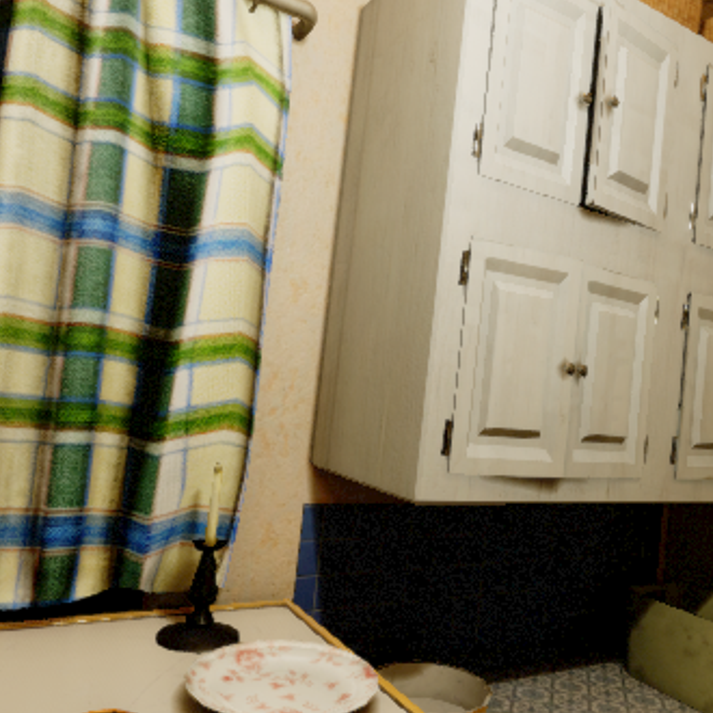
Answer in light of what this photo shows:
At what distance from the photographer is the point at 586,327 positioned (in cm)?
141

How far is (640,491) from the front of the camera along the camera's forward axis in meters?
1.50

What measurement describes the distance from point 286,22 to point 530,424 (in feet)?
3.32

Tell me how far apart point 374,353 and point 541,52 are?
2.26ft

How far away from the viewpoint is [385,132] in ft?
4.93

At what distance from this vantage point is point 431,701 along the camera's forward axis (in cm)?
165

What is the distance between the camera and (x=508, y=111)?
4.32 feet

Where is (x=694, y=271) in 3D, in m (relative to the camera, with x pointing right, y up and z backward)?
(0.82, 0.21, -1.58)

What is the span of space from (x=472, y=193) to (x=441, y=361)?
32cm

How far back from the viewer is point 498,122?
129 centimetres

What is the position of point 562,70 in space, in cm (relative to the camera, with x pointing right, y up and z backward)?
(43, 59, -136)

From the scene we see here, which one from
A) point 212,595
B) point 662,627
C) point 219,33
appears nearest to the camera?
point 212,595

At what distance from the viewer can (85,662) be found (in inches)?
48.0

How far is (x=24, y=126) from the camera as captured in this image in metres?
1.31

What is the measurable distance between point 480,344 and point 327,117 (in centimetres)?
73

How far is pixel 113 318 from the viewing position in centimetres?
140

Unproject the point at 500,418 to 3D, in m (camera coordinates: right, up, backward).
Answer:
(0.28, -0.12, -1.29)

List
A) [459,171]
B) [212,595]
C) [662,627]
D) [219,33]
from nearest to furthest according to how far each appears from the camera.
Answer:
[459,171] → [212,595] → [219,33] → [662,627]

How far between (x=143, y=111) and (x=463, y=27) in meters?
0.65

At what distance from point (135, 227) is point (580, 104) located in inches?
37.1

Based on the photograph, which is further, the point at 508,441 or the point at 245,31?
the point at 245,31

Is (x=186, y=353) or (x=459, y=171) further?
(x=186, y=353)
